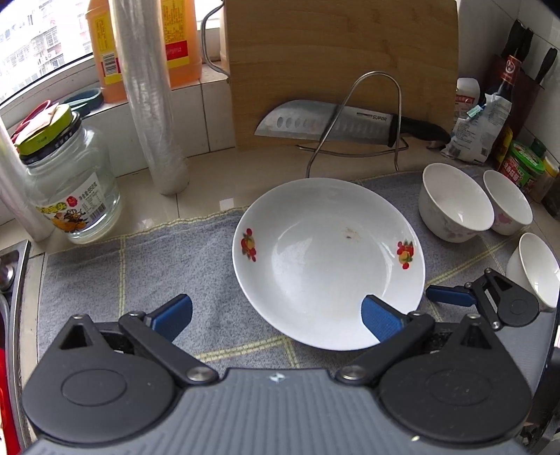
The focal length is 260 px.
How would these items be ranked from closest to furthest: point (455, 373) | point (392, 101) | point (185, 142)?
point (455, 373), point (392, 101), point (185, 142)

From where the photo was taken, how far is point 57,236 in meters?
0.256

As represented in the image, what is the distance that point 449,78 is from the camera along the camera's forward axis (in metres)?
0.281

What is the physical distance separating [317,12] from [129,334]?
0.308 metres

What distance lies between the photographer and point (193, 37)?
0.229 metres

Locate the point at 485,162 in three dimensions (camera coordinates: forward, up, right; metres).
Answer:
(0.387, 0.146, 0.418)

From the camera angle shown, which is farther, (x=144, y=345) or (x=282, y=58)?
(x=282, y=58)

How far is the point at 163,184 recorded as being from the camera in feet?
0.956

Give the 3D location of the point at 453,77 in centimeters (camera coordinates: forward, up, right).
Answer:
(28.2, 24.6, 27.5)

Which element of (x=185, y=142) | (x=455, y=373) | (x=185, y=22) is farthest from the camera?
(x=185, y=142)

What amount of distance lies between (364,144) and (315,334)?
23.8 centimetres

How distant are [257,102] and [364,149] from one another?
0.177 metres

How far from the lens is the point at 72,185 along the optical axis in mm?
195

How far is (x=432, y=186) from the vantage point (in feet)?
0.950

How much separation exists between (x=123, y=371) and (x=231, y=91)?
0.250 metres

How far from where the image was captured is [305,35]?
21.0cm

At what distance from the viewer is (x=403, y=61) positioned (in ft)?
0.828

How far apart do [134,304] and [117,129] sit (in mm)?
218

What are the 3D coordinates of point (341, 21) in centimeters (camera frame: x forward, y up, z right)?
(20.7, 23.4, 7.0)

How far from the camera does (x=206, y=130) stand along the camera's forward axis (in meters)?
0.326

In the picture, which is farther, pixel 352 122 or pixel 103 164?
pixel 352 122

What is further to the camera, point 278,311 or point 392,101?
point 392,101

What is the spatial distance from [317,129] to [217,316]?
22.1cm
